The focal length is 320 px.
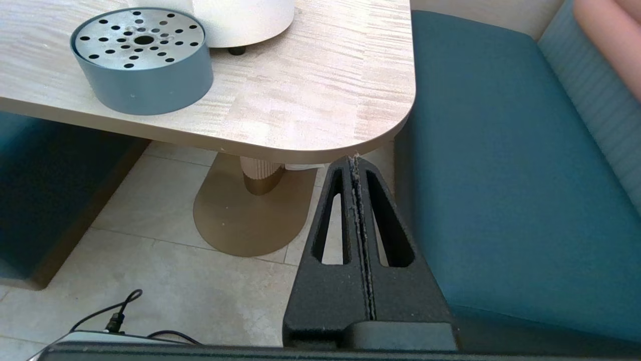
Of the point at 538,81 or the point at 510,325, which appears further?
the point at 538,81

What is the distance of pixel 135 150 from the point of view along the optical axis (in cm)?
116.2

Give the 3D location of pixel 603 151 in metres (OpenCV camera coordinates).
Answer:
(0.726, -0.078, 0.801)

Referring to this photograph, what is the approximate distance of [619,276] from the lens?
0.587 meters

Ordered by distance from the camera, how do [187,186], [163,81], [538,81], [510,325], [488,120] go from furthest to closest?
[187,186]
[538,81]
[488,120]
[510,325]
[163,81]

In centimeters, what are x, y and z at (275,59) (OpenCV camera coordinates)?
(-5.4, -15.2, 39.7)

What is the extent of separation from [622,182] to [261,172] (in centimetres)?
98.1

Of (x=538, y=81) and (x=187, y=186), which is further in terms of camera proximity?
(x=187, y=186)

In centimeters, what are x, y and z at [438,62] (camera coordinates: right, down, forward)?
(37.6, -37.4, 99.7)

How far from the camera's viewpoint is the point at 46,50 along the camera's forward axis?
0.376 meters

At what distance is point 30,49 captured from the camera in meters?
0.374

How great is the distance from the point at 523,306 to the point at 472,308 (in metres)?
0.088

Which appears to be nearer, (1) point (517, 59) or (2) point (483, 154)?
(2) point (483, 154)

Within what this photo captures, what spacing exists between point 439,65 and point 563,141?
40.0 centimetres

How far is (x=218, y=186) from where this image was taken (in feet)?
3.847

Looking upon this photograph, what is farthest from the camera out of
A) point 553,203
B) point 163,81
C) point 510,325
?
point 553,203

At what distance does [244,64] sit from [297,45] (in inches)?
3.26

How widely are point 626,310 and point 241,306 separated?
2.807 ft

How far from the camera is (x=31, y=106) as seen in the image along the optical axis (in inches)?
12.53

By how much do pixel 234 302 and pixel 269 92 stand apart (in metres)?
0.752

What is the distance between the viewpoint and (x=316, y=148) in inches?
11.97

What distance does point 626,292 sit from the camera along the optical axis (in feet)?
1.868

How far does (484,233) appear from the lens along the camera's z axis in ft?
2.012
